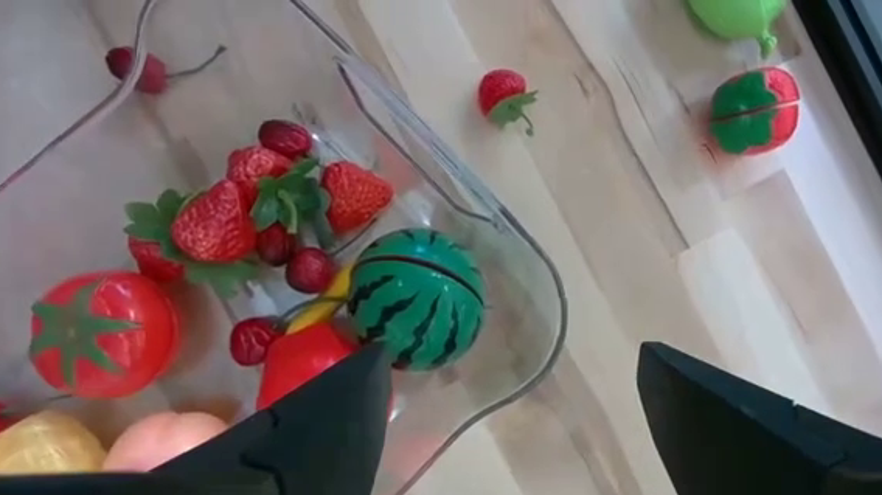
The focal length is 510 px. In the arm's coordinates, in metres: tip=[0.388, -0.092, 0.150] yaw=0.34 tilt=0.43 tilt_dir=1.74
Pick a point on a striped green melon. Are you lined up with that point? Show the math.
Striped green melon: pixel (418, 298)
Spot straight below the gripper: (484, 336)
Error right in the image ≈ -0.029 m
Error up in the image ≈ 0.015 m
Image right, in the arm's axes = (cos(yaw), sin(yaw)) = (cos(0.34), sin(0.34)) = (0.943, 0.333)
Image up, in the arm's axes = (-sin(yaw), cos(yaw)) = (-0.333, 0.943)
Move = error right × image right + error up × image up = -0.029 × (0.943, 0.333) + 0.015 × (-0.333, 0.943) = (-0.032, 0.004) m
Target = tip + move = (0.388, -0.092) + (-0.032, 0.004) = (0.356, -0.088) m
Length of the move = √((-0.032)² + 0.004²) = 0.032 m
Lined up (within 0.02 m)? 0.032 ≥ 0.02, so no
